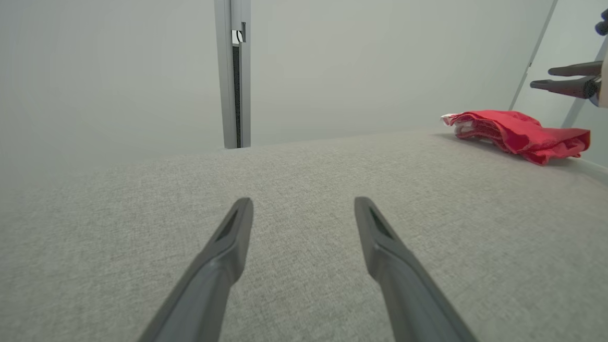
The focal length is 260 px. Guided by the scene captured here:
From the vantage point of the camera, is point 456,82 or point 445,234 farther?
point 456,82

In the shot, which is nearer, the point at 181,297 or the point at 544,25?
the point at 181,297

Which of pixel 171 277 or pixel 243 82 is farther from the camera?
pixel 243 82

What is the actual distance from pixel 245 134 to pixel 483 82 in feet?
2.733

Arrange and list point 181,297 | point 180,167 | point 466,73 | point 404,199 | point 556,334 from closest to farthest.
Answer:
point 181,297 < point 556,334 < point 404,199 < point 180,167 < point 466,73

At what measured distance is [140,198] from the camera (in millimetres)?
185

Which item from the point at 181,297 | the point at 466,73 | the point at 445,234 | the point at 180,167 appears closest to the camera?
the point at 181,297

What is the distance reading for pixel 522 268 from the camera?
0.144 meters

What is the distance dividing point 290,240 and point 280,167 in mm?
105

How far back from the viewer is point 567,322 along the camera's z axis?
11.3cm

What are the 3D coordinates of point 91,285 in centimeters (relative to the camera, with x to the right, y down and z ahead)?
(-10.0, 5.4, 11.5)

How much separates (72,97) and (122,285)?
0.489 metres

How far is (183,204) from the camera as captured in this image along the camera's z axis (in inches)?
7.09

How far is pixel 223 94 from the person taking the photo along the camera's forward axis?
1.845ft

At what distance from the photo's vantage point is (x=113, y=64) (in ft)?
1.483

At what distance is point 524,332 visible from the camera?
0.354ft

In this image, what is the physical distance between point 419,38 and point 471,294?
0.742 m

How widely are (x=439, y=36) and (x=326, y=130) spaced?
415mm

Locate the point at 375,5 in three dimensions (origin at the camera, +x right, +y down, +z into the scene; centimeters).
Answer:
(16.7, -38.5, 60.4)

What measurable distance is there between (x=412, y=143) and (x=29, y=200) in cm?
40.1

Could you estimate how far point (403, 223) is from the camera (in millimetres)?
174

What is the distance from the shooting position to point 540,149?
0.322 m

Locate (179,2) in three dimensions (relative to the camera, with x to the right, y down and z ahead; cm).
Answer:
(-21.7, -29.5, 45.9)
